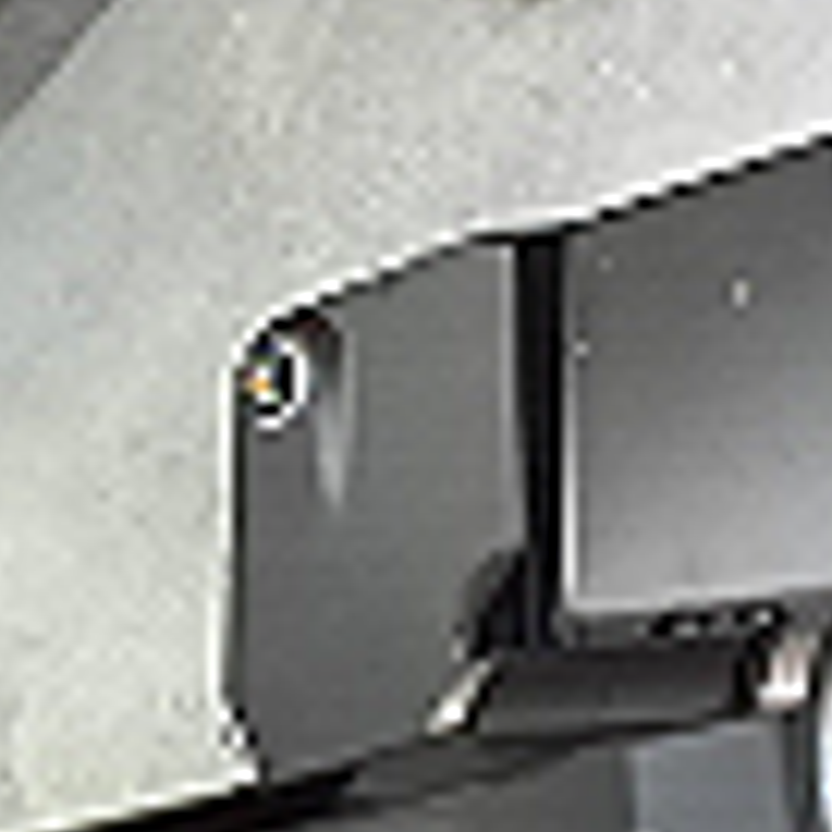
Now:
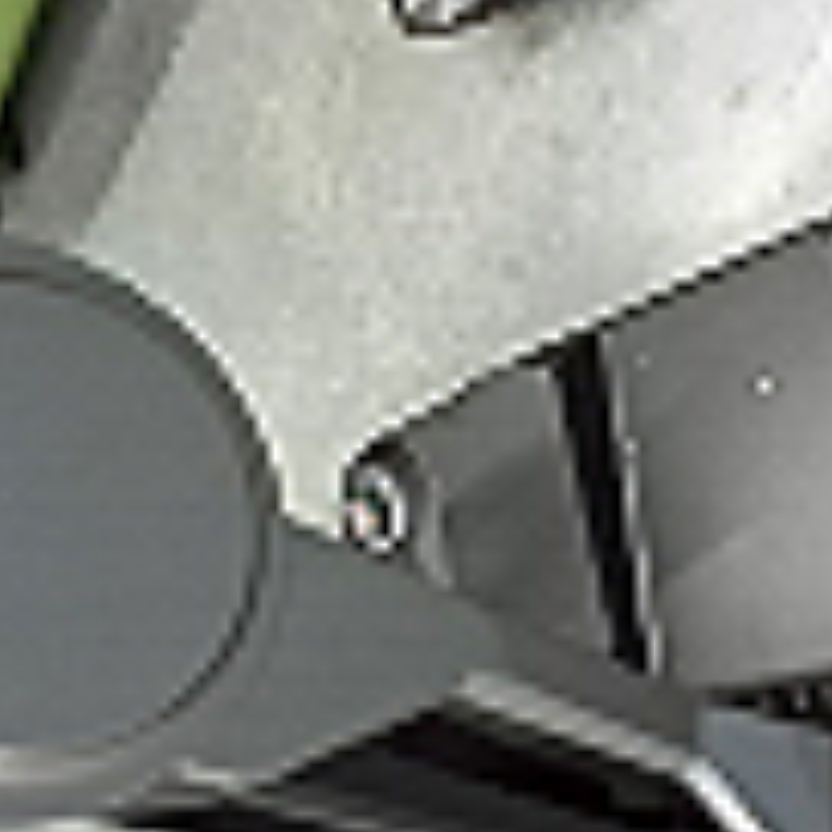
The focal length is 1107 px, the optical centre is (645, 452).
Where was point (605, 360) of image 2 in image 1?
[567, 260]
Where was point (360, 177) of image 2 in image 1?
[321, 105]
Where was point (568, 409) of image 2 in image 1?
[522, 295]
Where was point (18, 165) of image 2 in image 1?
out of view
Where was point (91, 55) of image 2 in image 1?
out of view
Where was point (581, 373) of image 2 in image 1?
[539, 265]
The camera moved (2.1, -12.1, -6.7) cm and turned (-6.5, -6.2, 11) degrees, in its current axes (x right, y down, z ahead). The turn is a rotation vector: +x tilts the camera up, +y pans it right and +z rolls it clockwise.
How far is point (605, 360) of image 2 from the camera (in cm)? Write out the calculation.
In image 1: (567, 260)
Lens distortion: small
Without the rotation = (567, 260) rotated by (6.5, 6.2, -11) degrees = (638, 137)
Parallax in y = 137 - 360 = -223 px
Pixels from centre = 137 - 452 = -315 px
Depth = (focal length * move down - pixels from centre * move ahead) / parallax = (1107 * (-12.1) - (-315) * (-6.7)) / (-223) = (-13394.7 - 2110.5) / (-223) = -15505.2 / (-223) = 69.5 cm
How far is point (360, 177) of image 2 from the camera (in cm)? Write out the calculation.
In image 1: (321, 105)
Lens distortion: small
Without the rotation = (321, 105) rotated by (6.5, 6.2, -11) degrees = (365, 33)
Parallax in y = 33 - 177 = -144 px
Pixels from centre = 33 - 452 = -419 px
Depth = (focal length * move down - pixels from centre * move ahead) / parallax = (1107 * (-12.1) - (-419) * (-6.7)) / (-144) = (-13394.7 - 2807.3) / (-144) = -16202 / (-144) = 112.5 cm
